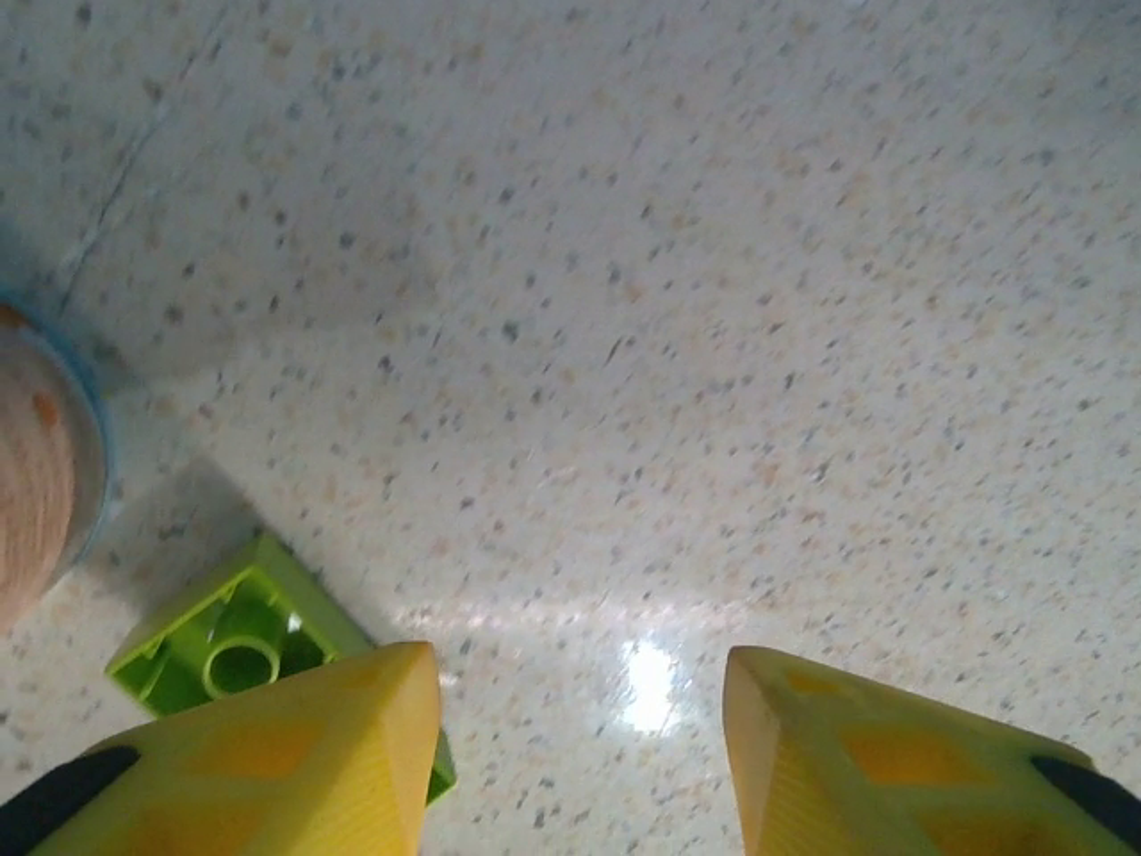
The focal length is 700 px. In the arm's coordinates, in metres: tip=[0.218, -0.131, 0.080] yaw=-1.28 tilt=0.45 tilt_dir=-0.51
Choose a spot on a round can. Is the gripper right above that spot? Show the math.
Round can: pixel (32, 473)
Going straight down, the gripper lands at: (481, 529)
Offset right in the image ≈ -0.074 m
Offset up in the image ≈ 0.025 m
Image right, in the arm's axes = (cos(yaw), sin(yaw)) = (cos(-1.28), sin(-1.28)) = (0.287, -0.958)
Image up, in the arm's axes = (-sin(yaw), cos(yaw)) = (0.958, 0.287)
Move = offset right · image right + offset up · image up = -0.074 · (0.287, -0.958) + 0.025 · (0.958, 0.287) = (0.003, 0.078) m
Goal = tip + move = (0.218, -0.131) + (0.003, 0.078) = (0.221, -0.053) m
Distance to move = √(0.003² + 0.078²) = 0.078 m
Lined up (within 0.02 m)? 0.078 ≥ 0.02, so no
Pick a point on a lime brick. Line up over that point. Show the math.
Lime brick: pixel (223, 657)
Going straight down, the gripper lands at: (481, 529)
Offset right in the image ≈ -0.053 m
Offset up in the image ≈ -0.016 m
Image right, in the arm's axes = (cos(yaw), sin(yaw)) = (cos(-1.28), sin(-1.28)) = (0.287, -0.958)
Image up, in the arm's axes = (-sin(yaw), cos(yaw)) = (0.958, 0.287)
Move = offset right · image right + offset up · image up = -0.053 · (0.287, -0.958) + (-0.016) · (0.958, 0.287) = (-0.031, 0.046) m
Goal = tip + move = (0.218, -0.131) + (-0.031, 0.046) = (0.187, -0.085) m
Distance to move = √((-0.031)² + 0.046²) = 0.055 m
Lined up to begin with (within 0.02 m)? 0.055 ≥ 0.02, so no
